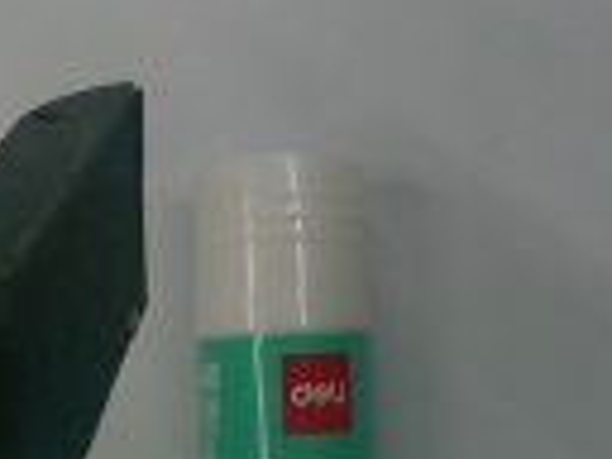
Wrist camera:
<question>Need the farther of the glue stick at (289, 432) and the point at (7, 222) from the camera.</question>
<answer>The glue stick at (289, 432) lies farther out.</answer>
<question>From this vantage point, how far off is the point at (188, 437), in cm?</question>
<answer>16.6 cm.</answer>
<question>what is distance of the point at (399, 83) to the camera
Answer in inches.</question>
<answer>Roughly 6.8 in from the viewpoint.</answer>
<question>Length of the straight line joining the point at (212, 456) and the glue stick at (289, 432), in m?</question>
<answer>Close to 0.011 m.</answer>
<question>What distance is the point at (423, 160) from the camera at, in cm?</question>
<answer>Depth: 17.2 cm.</answer>
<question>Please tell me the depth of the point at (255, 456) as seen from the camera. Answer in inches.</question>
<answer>I'd estimate 5.5 in.</answer>
